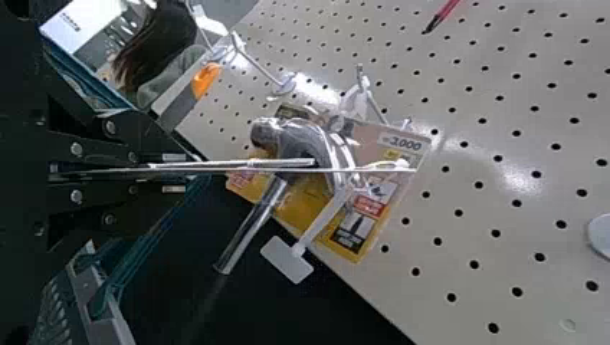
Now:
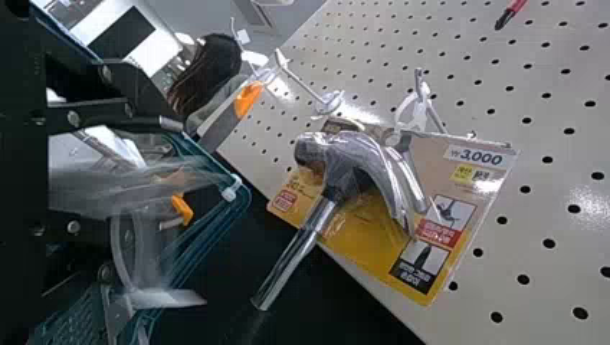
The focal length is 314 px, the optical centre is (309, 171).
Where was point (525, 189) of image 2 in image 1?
[445, 168]
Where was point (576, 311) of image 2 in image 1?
[471, 263]
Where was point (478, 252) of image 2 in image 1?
[405, 221]
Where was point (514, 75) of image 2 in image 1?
[445, 68]
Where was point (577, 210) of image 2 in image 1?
[481, 186]
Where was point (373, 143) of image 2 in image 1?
[319, 130]
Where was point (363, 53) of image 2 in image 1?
[317, 37]
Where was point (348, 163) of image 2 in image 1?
[298, 147]
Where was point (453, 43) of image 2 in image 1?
[399, 34]
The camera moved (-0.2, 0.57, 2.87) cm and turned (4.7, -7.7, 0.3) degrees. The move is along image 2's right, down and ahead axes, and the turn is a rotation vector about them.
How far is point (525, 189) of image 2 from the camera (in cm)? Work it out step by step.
Same point in image 1: (445, 168)
Lens distortion: small
Corrected for the turn = (445, 168) rotated by (-4.7, 7.7, -0.3) degrees = (499, 194)
Parallax in x = 499 - 525 = -26 px
Pixels from centre = 499 - 309 = 190 px
Depth = (focal length · move right - pixels from centre · move ahead) / parallax = (314 · (-0.2) - 190 · 2.87) / (-26) = (-62.8 - 545.3) / (-26) = -608.1 / (-26) = 23.4 cm
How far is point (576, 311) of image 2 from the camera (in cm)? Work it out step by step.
Same point in image 1: (471, 263)
Lens distortion: small
Corrected for the turn = (471, 263) rotated by (-4.7, 7.7, -0.3) degrees = (535, 300)
Parallax in x = 535 - 576 = -41 px
Pixels from centre = 535 - 309 = 226 px
Depth = (focal length · move right - pixels from centre · move ahead) / parallax = (314 · (-0.2) - 226 · 2.87) / (-41) = (-62.8 - 648.62) / (-41) = -711.42 / (-41) = 17.4 cm
